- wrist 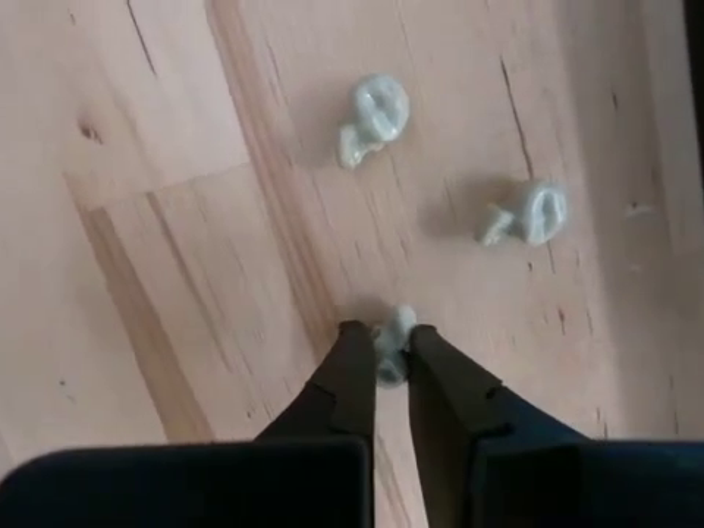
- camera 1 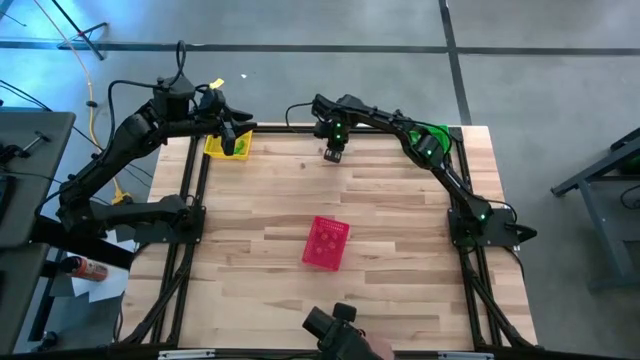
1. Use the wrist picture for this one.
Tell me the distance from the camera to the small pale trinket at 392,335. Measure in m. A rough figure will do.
Roughly 0.10 m.
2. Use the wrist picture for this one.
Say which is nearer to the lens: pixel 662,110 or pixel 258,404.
Pixel 662,110.
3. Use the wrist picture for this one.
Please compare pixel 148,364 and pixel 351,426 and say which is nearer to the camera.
Pixel 351,426 is nearer.
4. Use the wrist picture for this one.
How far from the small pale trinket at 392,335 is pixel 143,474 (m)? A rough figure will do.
Roughly 0.07 m in a straight line.
